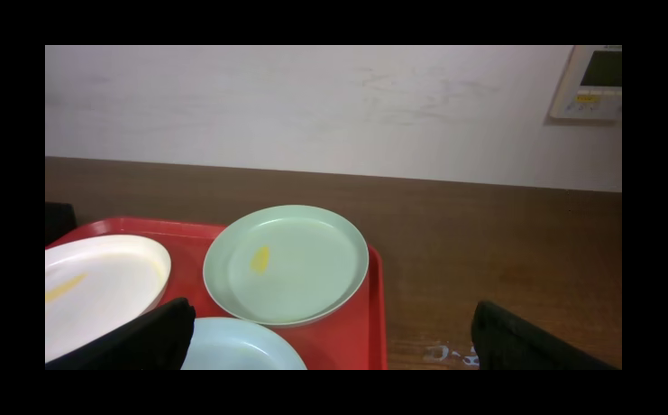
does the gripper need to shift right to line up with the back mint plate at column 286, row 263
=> no
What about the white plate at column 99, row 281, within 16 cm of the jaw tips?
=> no
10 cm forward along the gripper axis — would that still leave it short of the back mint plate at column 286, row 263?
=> yes
